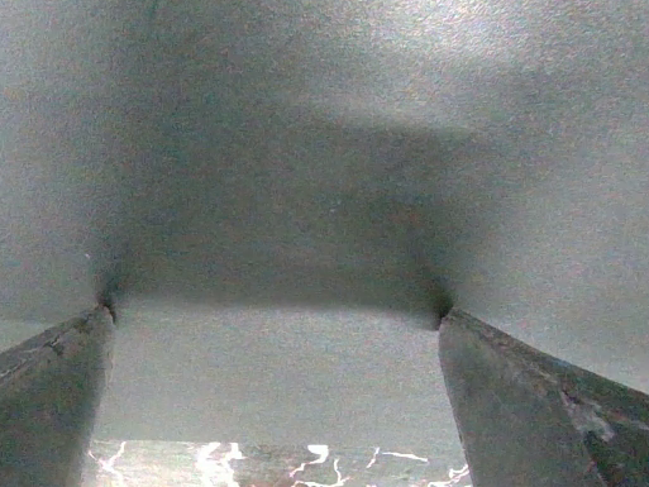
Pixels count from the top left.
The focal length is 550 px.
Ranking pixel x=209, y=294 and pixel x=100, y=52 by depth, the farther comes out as pixel x=209, y=294.
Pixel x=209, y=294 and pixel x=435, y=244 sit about 2 inches from each other.
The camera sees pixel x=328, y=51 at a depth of 4 inches.
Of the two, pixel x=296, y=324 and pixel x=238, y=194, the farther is pixel x=296, y=324.
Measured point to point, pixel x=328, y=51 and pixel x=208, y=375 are 4 inches apart.
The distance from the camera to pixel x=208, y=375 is 6 inches.
